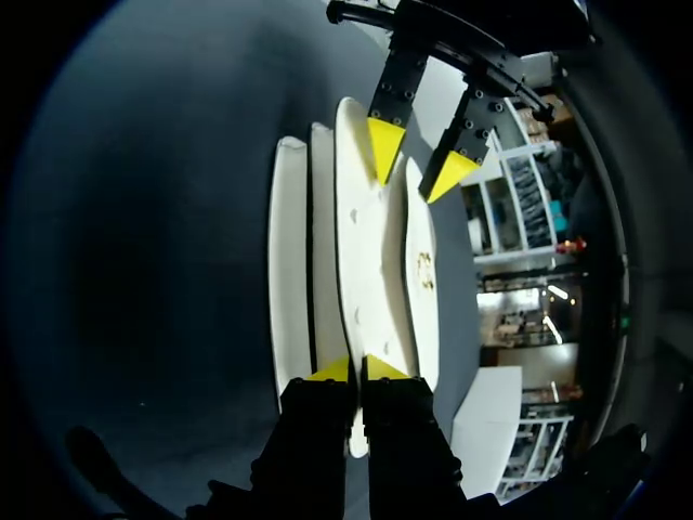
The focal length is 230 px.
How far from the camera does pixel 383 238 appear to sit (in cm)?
12.7

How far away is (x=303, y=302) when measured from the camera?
0.142 meters

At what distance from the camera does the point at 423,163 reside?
38.3 centimetres

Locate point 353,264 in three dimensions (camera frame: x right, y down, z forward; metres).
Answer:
(-0.002, -0.002, 0.101)

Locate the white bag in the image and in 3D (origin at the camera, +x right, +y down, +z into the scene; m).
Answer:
(357, 249), at (0.000, -0.009, 0.105)

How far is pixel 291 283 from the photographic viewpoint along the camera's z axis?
0.138 metres

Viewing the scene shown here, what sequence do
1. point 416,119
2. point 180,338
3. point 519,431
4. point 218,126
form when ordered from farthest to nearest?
point 519,431 > point 416,119 > point 218,126 > point 180,338

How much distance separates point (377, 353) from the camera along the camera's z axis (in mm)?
110

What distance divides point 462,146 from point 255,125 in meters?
0.137

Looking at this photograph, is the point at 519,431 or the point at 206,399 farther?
the point at 519,431

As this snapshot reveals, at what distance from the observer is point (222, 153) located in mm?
108

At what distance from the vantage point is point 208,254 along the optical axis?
0.332 ft

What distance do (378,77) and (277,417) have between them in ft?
1.604

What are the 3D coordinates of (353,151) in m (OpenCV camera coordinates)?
(-0.002, -0.063, 0.111)

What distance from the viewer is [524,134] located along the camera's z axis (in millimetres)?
1958

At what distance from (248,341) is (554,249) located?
8.533ft

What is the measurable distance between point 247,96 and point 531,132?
337.6 cm

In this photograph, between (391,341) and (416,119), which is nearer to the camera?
(391,341)
